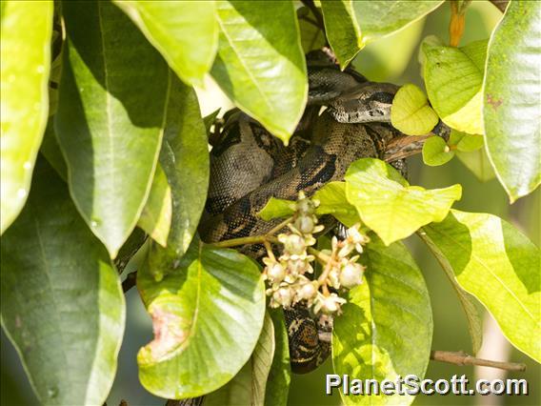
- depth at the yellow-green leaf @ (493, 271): 922 millimetres
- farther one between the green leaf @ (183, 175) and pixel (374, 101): pixel (374, 101)
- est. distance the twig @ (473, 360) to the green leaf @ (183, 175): 343 millimetres
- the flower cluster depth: 860 millimetres
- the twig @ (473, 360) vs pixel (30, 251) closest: pixel (30, 251)
